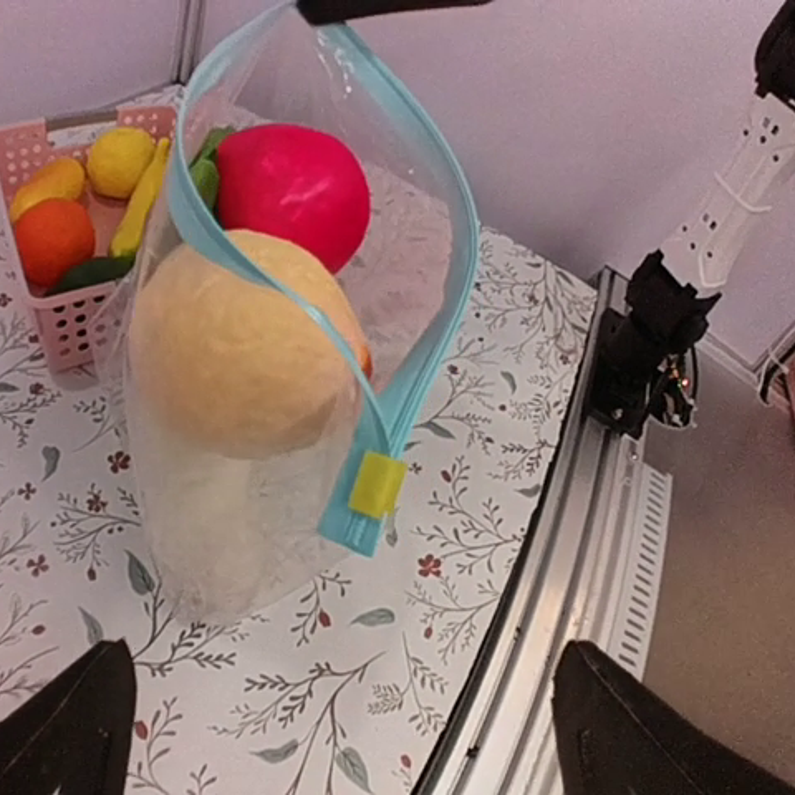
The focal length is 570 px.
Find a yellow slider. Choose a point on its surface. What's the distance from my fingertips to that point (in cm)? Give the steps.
Where the fingertips would meet: at (344, 676), depth: about 9.4 cm
Yellow slider: at (378, 484), depth: about 13.2 cm
Forward = object depth - fingertip depth = 13.2 - 9.4 = 3.8 cm
Right of the fingertips: about 0.8 cm
Down from the fingertips: about -3.0 cm
Straight-line distance = sqrt(forward^2 + right^2 + down^2) = sqrt(3.8^2 + 0.8^2 + (-3.0)^2) = 4.9 cm
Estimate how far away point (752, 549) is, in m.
0.461
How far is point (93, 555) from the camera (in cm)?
32.2
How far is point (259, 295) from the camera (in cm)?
15.9
